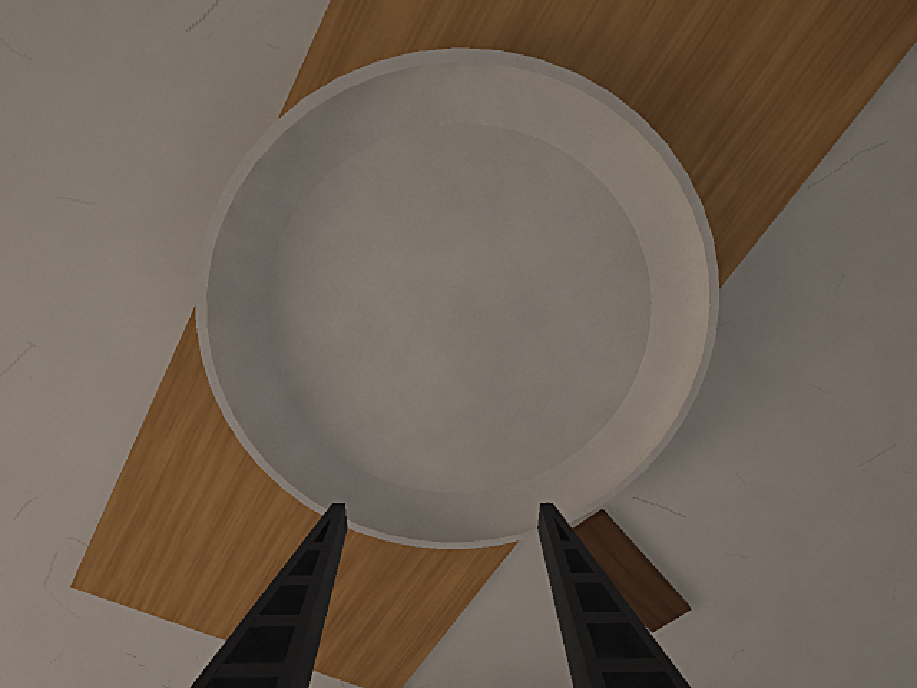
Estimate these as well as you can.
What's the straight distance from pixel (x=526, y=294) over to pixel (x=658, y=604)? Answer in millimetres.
218
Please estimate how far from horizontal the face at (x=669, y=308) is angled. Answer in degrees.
27
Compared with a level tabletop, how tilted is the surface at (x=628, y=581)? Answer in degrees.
0
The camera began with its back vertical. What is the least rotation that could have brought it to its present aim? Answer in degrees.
69
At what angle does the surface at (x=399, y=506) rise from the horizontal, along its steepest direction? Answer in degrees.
30
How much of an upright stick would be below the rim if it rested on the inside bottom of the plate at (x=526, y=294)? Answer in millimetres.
16
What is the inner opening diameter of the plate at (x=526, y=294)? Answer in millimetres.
215
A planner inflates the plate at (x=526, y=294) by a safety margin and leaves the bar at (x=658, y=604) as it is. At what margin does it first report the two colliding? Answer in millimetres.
29
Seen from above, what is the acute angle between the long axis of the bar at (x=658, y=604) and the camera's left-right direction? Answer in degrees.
50
